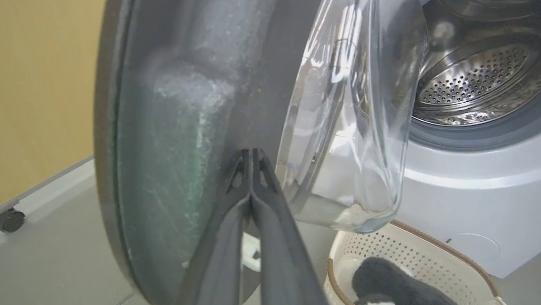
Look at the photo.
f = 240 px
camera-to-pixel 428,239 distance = 0.545 metres.
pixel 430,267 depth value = 0.556 metres.
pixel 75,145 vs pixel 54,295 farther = Pixel 75,145.
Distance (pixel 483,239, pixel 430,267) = 0.146 metres.
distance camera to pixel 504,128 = 0.454 metres.
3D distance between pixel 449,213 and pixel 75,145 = 1.005 metres.
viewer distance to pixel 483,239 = 0.571 metres.
